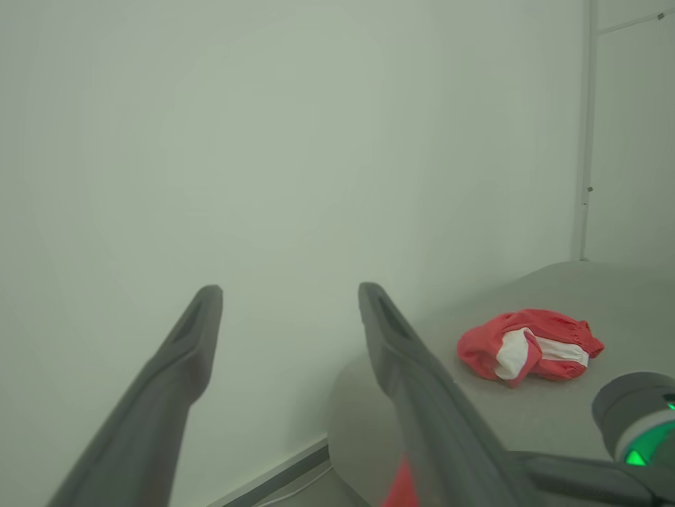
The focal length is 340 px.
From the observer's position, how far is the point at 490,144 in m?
1.158

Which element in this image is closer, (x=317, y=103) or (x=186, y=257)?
(x=186, y=257)

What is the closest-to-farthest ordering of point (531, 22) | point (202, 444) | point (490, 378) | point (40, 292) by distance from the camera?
point (40, 292)
point (490, 378)
point (202, 444)
point (531, 22)

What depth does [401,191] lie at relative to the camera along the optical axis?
0.914 meters

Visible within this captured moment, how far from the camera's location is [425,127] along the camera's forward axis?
93.7 cm

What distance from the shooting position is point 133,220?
1.707 ft

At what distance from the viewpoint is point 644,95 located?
4.230 feet

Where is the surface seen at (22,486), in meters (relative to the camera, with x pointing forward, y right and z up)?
(0.448, -0.496, -0.369)

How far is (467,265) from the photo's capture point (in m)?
1.185

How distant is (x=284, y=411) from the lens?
0.774 m

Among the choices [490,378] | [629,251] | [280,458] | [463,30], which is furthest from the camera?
[629,251]

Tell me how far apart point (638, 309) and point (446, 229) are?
474 millimetres

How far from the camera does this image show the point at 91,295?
492 mm

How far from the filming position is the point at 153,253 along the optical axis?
0.547 metres

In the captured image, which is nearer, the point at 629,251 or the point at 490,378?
the point at 490,378

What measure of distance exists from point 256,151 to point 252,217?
0.124 meters

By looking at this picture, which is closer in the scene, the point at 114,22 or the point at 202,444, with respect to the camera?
the point at 114,22

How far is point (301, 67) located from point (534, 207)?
1.157 meters

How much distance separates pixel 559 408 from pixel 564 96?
4.691ft

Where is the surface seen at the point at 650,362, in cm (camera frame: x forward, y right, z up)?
(57.1, 49.9, -17.4)

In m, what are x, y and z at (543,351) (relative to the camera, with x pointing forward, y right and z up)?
(0.554, 0.319, -0.152)

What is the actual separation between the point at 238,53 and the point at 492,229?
39.62 inches

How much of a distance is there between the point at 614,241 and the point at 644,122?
0.448m
